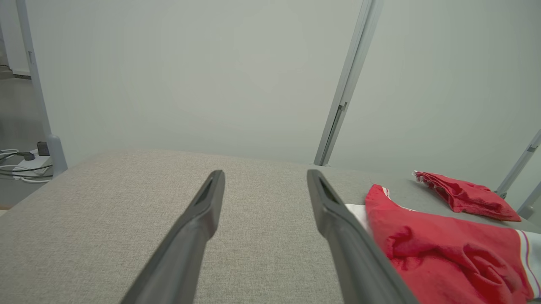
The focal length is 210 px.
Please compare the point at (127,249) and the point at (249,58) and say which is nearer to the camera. point at (127,249)
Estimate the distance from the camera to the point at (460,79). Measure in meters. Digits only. 0.765
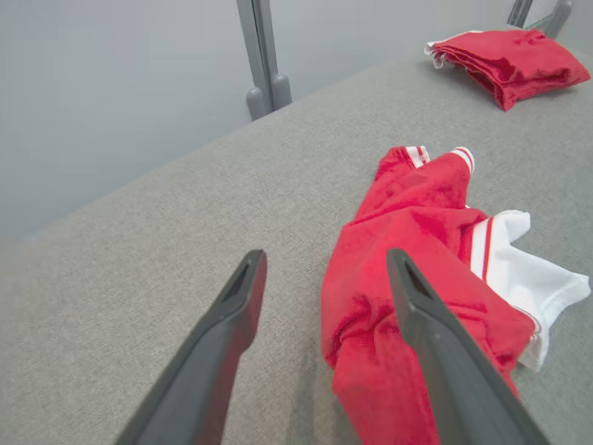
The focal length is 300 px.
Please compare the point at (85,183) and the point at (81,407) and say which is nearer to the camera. point at (81,407)
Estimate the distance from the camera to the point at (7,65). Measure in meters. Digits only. 0.433
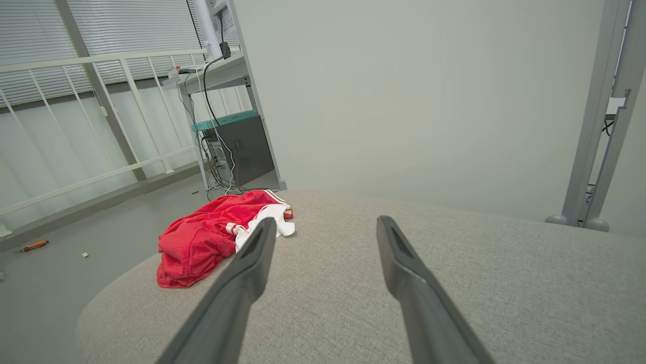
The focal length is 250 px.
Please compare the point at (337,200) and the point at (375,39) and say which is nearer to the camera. point at (337,200)
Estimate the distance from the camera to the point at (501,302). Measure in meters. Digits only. 0.222
